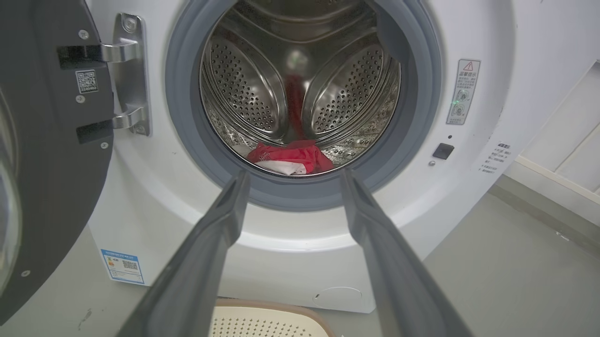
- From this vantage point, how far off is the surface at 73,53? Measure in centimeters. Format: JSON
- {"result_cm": 19.8}
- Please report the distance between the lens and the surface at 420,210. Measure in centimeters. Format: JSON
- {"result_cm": 37.2}
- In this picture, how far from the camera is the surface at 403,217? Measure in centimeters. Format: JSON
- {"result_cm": 38.6}
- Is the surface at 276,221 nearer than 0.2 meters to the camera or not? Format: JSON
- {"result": false}
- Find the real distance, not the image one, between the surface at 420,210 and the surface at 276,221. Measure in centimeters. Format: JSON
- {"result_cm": 24.0}
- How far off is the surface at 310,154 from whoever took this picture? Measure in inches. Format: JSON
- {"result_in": 19.3}
